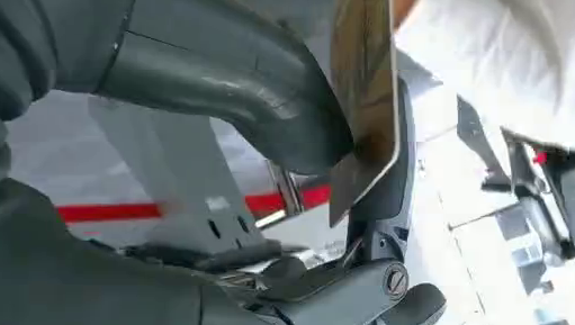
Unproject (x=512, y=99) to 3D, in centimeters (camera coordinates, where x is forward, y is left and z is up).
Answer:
(60.8, -29.3, 8.3)

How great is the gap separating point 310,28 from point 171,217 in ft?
4.644

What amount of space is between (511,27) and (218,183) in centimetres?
78.1

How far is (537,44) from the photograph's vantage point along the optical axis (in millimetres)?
588

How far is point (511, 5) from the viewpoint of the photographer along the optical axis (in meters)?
0.598

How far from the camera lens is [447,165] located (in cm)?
498.4

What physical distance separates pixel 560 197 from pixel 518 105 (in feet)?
3.976

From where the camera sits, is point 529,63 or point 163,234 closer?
point 529,63

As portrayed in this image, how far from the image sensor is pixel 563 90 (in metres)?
0.596

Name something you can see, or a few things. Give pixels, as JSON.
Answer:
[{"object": "card", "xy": [364, 55]}]

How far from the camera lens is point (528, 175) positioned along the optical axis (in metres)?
1.709

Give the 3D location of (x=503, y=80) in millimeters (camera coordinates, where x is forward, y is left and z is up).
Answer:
(596, -275, 105)

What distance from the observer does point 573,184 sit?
157.9 centimetres

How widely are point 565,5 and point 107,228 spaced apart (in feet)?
3.118

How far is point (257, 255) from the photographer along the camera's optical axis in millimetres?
1127

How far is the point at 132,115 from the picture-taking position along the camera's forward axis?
3.957 ft
